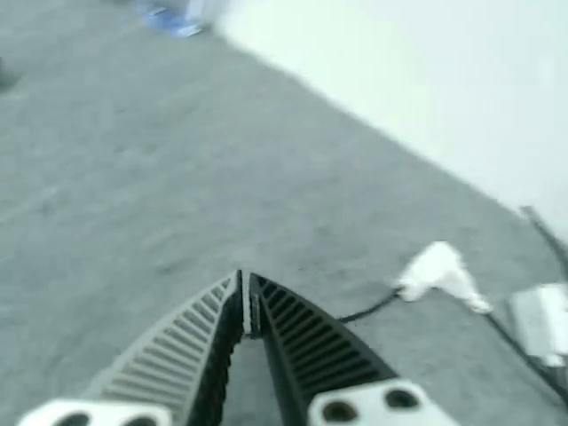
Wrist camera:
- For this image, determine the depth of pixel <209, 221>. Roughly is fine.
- The camera sees pixel <209, 221> at a depth of 26 centimeters.
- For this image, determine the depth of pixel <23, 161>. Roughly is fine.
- The camera sees pixel <23, 161> at a depth of 23 centimeters.
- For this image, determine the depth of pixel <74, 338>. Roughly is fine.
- The camera sees pixel <74, 338> at a depth of 18 centimeters.
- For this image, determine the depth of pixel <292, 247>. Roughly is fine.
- The camera sees pixel <292, 247> at a depth of 27 centimeters.
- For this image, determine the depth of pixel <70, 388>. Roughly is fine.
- The camera sees pixel <70, 388> at a depth of 17 centimeters.
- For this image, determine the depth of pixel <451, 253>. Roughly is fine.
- The camera sees pixel <451, 253> at a depth of 29 centimeters.
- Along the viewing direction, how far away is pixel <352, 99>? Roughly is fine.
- Pixel <352, 99> has a depth from the camera of 43 centimeters.
